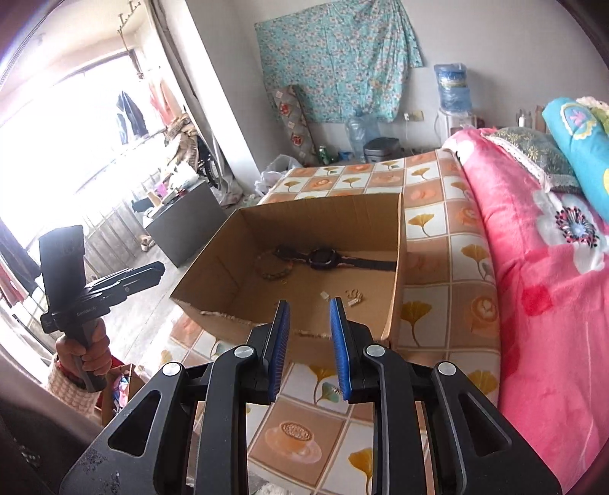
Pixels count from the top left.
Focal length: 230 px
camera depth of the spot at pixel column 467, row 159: 46.6 centimetres
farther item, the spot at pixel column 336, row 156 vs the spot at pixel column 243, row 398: the spot at pixel column 336, row 156
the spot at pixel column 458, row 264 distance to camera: 29.9 centimetres
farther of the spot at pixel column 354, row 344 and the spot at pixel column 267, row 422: the spot at pixel column 267, row 422
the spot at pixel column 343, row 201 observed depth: 35.3 centimetres
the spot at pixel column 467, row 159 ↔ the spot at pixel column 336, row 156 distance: 167.5 centimetres
